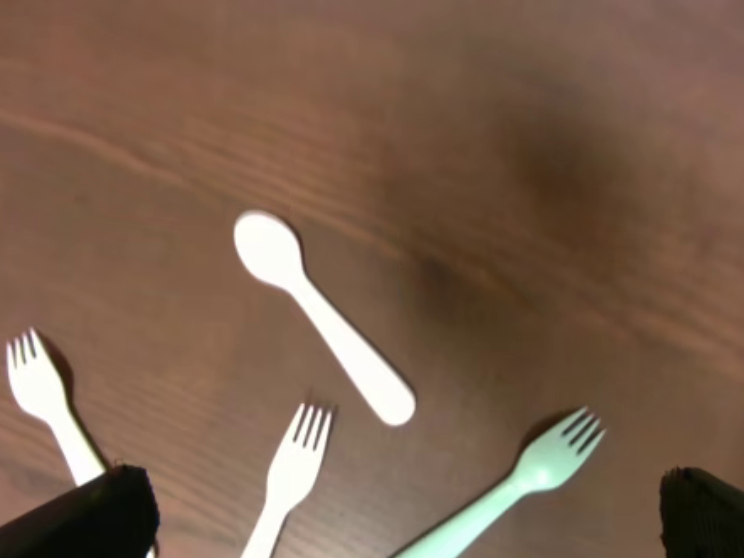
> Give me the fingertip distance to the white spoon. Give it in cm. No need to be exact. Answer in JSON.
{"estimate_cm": 23}
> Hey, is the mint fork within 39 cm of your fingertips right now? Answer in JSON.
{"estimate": true}
